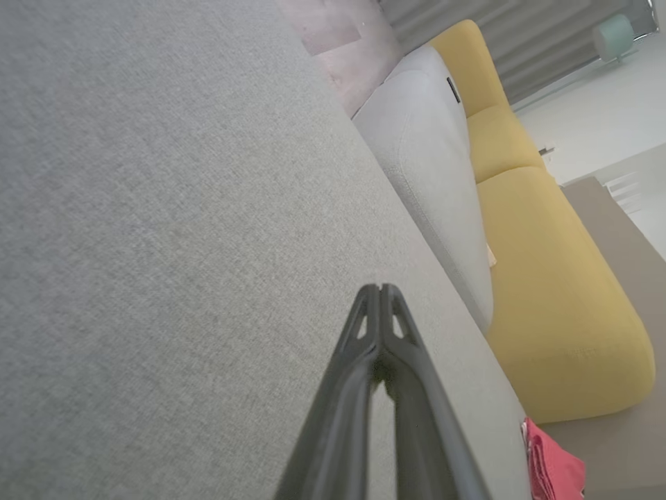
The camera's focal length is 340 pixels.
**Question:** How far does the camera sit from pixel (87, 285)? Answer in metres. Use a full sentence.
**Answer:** Seen from the camera, pixel (87, 285) lies at a depth of 0.133 meters.

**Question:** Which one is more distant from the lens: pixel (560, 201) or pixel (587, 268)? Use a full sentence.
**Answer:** Measured from the camera, the farther of pixel (560, 201) and pixel (587, 268) is pixel (560, 201).

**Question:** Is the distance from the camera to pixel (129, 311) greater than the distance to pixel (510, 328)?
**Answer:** No.

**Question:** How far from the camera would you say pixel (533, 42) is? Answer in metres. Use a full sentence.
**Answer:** From the lens, pixel (533, 42) is about 2.970 meters away.

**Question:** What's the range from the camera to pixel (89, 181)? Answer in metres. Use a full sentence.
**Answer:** Measured from the camera, pixel (89, 181) is 0.146 meters away.

